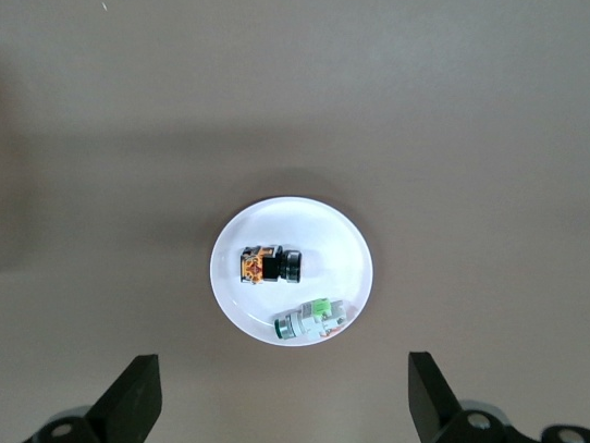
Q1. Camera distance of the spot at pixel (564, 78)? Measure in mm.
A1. 418 millimeters.

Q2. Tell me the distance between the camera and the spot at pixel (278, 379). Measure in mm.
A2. 545 millimeters.

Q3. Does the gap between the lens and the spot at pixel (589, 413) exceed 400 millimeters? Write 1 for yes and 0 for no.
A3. 1

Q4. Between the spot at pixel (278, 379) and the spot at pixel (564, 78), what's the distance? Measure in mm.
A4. 478 millimeters.

